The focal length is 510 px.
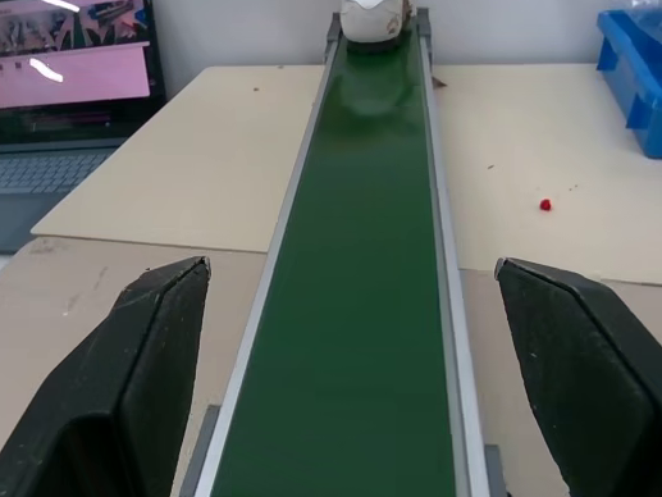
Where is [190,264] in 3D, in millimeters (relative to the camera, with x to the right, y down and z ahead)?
(-27, 3, 96)

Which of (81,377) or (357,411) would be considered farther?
(357,411)

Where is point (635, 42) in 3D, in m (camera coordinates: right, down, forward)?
(0.316, -0.214, 0.528)

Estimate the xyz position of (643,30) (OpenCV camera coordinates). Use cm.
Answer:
(31.1, -21.8, 50.7)

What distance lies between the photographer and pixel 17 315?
0.329 m

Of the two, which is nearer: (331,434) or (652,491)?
(652,491)

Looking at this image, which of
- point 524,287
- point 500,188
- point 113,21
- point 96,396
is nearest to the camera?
point 96,396

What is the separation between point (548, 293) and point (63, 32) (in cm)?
79.8

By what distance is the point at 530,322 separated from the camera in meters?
0.093

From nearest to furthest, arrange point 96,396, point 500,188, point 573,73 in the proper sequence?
point 96,396 < point 500,188 < point 573,73

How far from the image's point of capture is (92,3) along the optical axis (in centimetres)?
67.5

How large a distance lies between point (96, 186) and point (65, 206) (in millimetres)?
38

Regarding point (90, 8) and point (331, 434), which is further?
point (90, 8)

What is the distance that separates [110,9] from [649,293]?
709 millimetres

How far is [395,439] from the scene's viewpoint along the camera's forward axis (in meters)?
0.169

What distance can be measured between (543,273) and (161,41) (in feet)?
2.441

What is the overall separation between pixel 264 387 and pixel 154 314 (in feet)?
0.406

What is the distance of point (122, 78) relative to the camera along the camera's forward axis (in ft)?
2.274

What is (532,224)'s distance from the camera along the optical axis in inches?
14.80

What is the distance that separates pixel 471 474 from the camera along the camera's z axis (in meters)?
0.158

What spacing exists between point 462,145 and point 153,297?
439mm

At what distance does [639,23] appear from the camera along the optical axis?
50.6 cm

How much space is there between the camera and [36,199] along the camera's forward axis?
24.26 inches
